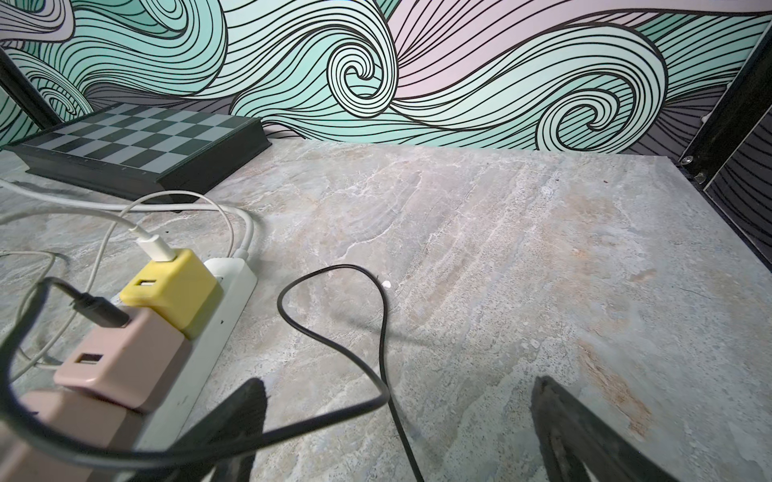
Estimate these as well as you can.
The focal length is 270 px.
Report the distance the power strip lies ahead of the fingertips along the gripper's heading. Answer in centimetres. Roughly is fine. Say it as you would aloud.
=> eleven centimetres
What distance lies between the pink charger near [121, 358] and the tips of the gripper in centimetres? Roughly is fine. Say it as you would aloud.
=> fifteen centimetres
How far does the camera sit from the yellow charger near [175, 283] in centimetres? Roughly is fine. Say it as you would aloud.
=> eighteen centimetres
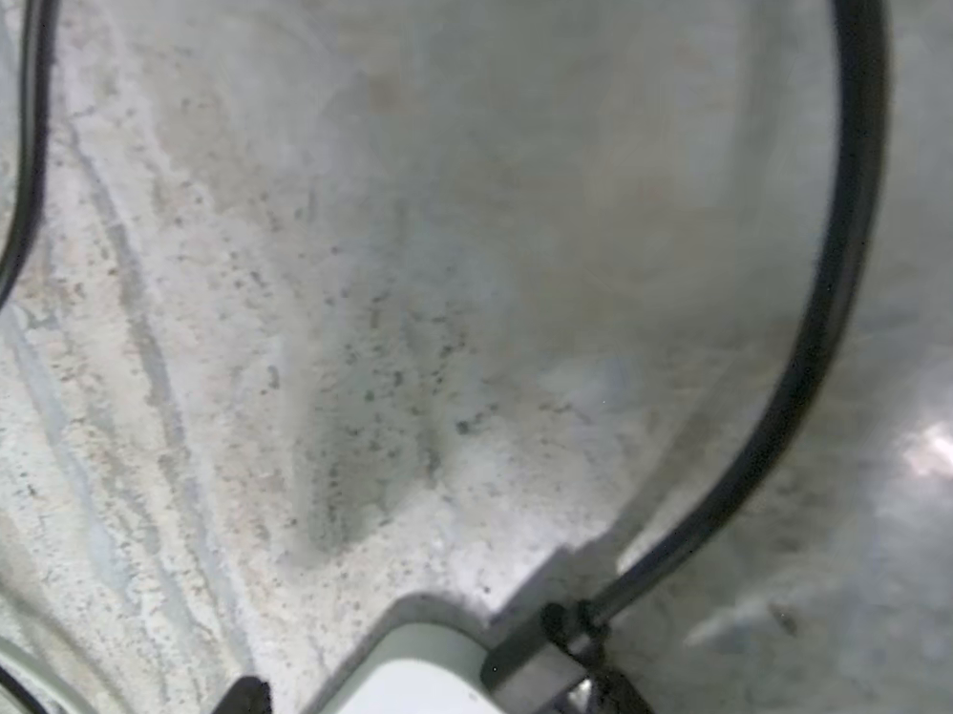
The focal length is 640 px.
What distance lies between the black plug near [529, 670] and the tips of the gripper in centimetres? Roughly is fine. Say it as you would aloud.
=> two centimetres
